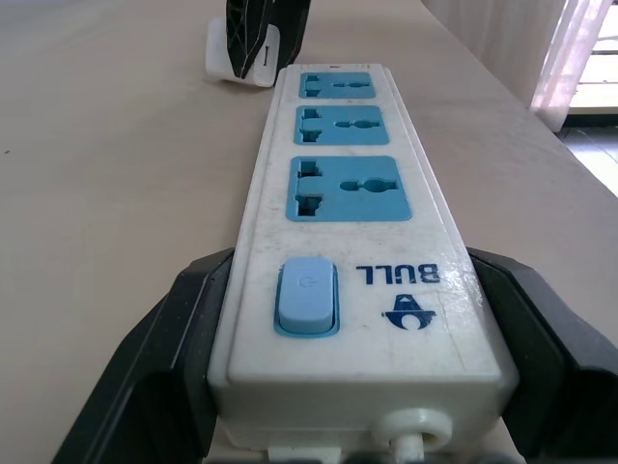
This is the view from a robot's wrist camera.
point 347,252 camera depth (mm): 88
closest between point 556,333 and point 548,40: point 556,333
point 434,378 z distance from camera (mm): 64
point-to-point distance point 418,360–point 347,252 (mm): 30
